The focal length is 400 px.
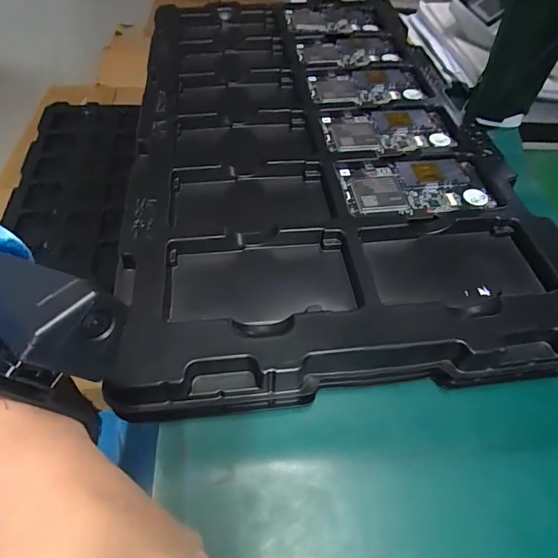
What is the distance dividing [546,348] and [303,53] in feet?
1.410

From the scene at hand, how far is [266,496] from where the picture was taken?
0.726 feet

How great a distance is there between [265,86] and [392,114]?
0.153 metres

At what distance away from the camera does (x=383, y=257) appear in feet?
1.036

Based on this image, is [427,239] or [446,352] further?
[427,239]

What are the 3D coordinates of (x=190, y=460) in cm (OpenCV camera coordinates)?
(-5.1, 10.4, 22.8)

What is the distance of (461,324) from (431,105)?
0.904 feet

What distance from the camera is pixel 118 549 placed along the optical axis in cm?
11.1

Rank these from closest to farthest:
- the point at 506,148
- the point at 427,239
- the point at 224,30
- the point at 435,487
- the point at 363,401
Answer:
1. the point at 435,487
2. the point at 363,401
3. the point at 427,239
4. the point at 506,148
5. the point at 224,30

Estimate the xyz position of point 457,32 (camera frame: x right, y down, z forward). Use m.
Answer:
(0.242, -0.335, 0.539)

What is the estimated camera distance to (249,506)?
0.714ft

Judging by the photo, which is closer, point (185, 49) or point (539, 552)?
point (539, 552)

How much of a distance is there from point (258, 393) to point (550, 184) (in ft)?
1.423

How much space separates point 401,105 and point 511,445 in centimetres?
33.6

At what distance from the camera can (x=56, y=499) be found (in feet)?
0.385

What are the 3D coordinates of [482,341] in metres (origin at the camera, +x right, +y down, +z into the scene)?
(0.127, 0.039, 0.248)

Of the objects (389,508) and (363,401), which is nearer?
(389,508)

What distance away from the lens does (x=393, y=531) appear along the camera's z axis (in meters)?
0.215

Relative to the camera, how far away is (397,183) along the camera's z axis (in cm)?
34.7

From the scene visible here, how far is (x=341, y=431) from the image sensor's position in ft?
0.805

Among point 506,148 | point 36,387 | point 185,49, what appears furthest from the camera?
point 185,49

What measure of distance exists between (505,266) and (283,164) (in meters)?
0.199

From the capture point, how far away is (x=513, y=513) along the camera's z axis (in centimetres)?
22.2
